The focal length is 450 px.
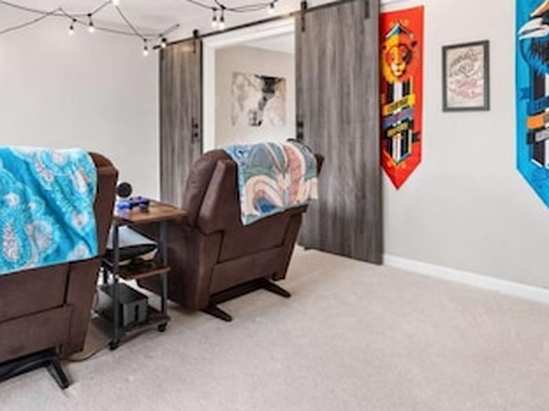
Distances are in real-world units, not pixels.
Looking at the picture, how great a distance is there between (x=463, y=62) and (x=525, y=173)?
89 cm

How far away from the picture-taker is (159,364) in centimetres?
231

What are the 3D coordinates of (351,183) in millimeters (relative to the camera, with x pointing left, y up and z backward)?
(-679, 212, -3834)

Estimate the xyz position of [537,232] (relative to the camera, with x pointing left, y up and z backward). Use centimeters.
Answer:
(-174, -17, -286)

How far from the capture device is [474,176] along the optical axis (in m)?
3.12

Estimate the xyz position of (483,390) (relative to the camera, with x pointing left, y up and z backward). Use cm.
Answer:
(-91, -79, -200)

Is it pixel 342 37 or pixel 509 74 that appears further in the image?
pixel 342 37

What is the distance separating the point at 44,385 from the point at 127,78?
446 cm

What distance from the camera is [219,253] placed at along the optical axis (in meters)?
2.75

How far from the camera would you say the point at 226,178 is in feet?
8.18

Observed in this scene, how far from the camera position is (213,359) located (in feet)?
7.69

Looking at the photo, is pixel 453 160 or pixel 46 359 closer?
pixel 46 359

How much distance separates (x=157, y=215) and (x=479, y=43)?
2.43m

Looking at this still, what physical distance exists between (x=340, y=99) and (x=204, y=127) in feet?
7.43

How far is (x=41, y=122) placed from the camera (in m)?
5.18

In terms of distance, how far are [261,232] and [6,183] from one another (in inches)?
57.5

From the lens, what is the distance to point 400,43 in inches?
133

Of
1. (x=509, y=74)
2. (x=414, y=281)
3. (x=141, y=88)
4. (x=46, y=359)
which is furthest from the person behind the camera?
(x=141, y=88)

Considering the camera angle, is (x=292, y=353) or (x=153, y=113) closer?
(x=292, y=353)

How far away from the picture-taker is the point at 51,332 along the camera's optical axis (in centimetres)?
220

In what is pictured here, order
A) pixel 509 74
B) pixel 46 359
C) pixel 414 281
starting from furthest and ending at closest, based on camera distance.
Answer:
pixel 414 281 > pixel 509 74 > pixel 46 359

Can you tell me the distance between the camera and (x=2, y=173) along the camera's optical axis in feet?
5.93

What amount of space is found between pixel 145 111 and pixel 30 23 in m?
1.63
